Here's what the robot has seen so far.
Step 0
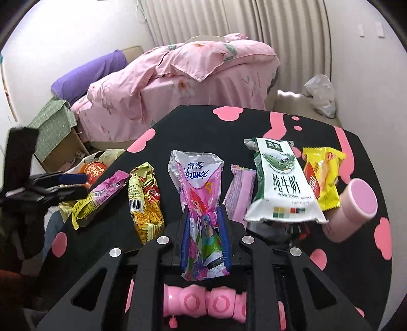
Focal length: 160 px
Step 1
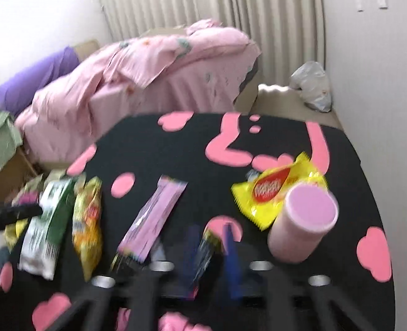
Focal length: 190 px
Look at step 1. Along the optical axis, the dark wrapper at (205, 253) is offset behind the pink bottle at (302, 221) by 3 centimetres.
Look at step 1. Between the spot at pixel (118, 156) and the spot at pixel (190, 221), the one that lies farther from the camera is the spot at pixel (118, 156).
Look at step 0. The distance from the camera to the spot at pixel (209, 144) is 28 centimetres.
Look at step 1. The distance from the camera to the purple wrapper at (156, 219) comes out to 20 centimetres.
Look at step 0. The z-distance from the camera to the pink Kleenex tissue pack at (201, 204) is 11 centimetres.
